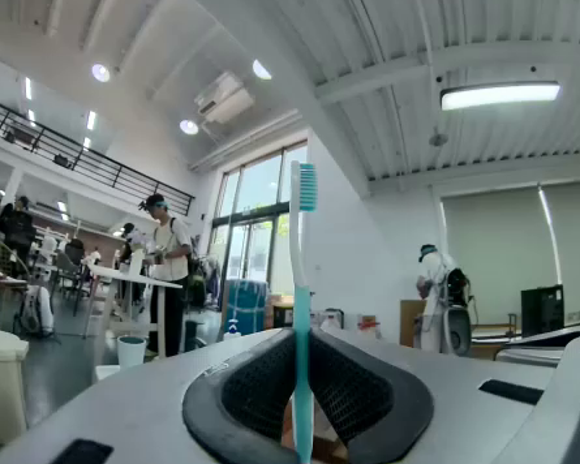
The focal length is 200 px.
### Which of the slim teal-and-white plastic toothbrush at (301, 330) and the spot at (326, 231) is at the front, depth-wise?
The nearer one is the slim teal-and-white plastic toothbrush at (301, 330).

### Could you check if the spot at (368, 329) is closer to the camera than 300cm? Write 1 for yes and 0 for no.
1

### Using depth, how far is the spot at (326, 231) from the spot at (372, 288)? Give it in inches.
That's roughly 47in.

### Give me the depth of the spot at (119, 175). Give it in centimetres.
Looks like 434cm.

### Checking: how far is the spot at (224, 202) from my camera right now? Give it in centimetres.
Its depth is about 562cm.

